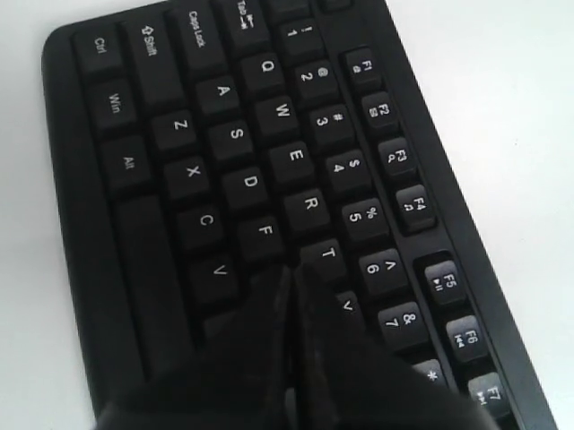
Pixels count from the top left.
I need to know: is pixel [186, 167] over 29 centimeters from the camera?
No.

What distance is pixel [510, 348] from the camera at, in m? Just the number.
0.151

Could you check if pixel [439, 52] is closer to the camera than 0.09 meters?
No.

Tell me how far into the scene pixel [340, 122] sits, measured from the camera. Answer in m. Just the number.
0.166

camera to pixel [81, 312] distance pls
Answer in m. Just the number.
0.155

